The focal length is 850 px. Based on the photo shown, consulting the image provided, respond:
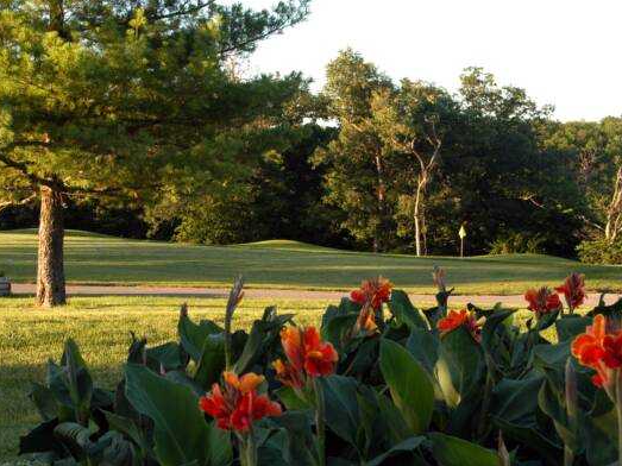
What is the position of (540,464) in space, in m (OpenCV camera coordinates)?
(0.35, 0.35, 1.30)

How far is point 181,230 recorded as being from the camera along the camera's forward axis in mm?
39416

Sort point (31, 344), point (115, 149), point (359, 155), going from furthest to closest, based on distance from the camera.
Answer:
point (359, 155) → point (115, 149) → point (31, 344)

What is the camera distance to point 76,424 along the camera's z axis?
4.75ft

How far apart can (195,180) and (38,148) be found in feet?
6.79

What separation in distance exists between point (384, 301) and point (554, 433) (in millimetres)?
923

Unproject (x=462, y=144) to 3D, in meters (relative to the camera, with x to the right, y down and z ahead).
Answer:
(6.84, -4.01, 38.76)

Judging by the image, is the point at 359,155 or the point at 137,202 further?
the point at 359,155

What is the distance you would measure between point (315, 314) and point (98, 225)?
31935 mm

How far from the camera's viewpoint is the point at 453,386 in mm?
1479

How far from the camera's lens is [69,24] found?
11397 mm

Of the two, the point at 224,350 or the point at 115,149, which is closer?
the point at 224,350

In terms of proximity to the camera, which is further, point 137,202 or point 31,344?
point 137,202

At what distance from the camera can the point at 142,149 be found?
10.6m

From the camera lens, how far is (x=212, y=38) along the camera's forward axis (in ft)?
36.2

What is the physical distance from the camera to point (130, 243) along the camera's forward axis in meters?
31.1

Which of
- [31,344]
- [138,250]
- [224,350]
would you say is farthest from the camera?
[138,250]

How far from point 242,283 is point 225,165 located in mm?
9886

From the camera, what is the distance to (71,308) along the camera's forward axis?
1211 cm

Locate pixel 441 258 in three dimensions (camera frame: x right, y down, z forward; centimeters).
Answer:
(451, 88, 2951)

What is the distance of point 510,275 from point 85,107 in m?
13.6

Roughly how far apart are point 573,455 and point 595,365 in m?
0.22

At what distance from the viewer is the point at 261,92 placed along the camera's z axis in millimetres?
11677
